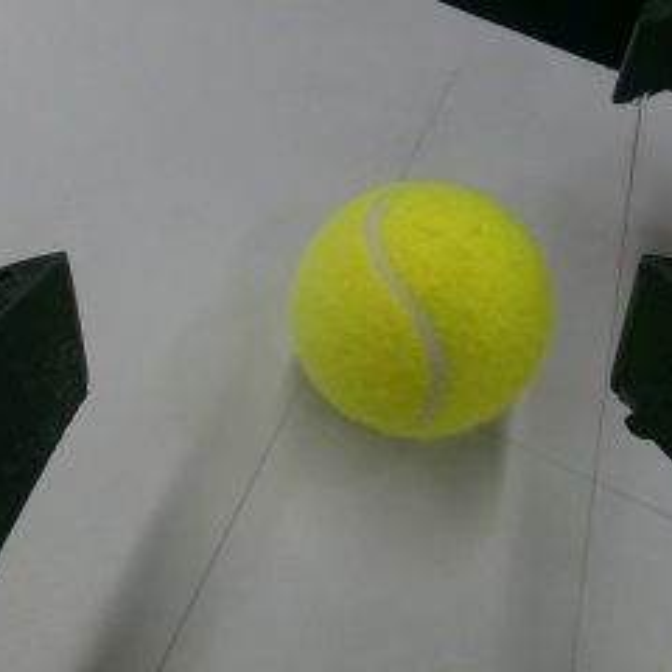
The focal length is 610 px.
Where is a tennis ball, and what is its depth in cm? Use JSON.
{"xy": [421, 301], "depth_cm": 13.1}
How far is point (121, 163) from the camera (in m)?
0.218
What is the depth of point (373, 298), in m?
0.133
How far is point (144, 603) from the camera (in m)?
0.139
